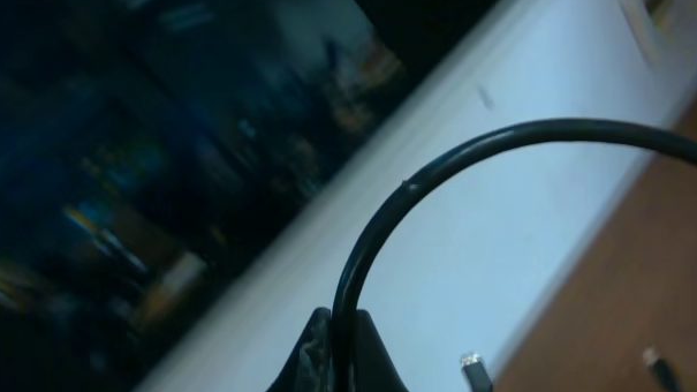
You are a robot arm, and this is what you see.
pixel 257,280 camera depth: 46.9 cm.
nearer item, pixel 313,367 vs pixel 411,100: Pixel 313,367.
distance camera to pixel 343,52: 63.7 cm.
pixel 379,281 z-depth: 50.5 cm.
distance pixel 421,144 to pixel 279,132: 26.4 cm.
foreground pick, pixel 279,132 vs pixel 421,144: Pixel 421,144.
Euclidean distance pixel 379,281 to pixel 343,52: 38.7 cm.
